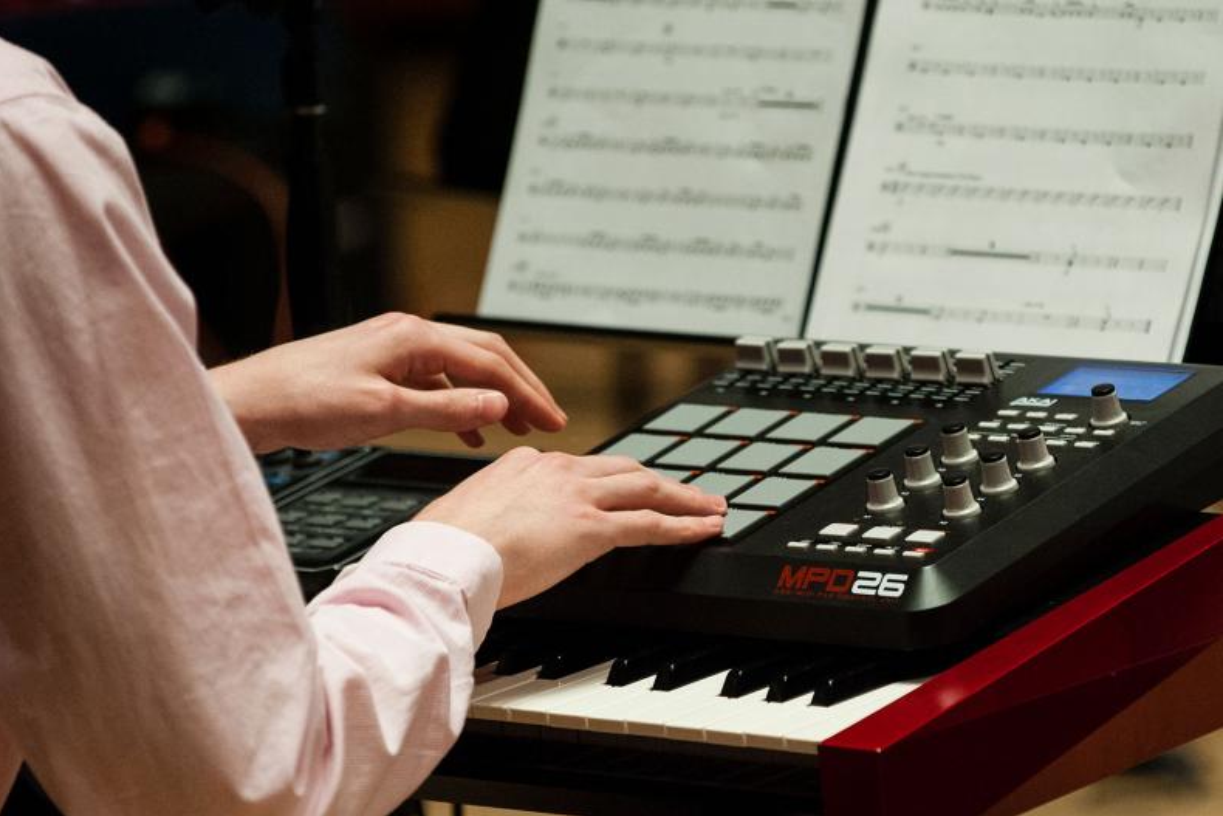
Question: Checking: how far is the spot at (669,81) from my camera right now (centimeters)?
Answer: 242

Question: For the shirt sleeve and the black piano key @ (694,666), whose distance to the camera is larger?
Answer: black piano key

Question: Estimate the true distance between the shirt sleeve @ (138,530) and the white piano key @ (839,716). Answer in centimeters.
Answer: 39

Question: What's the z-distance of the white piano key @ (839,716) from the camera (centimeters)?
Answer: 166

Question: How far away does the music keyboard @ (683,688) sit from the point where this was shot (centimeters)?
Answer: 174

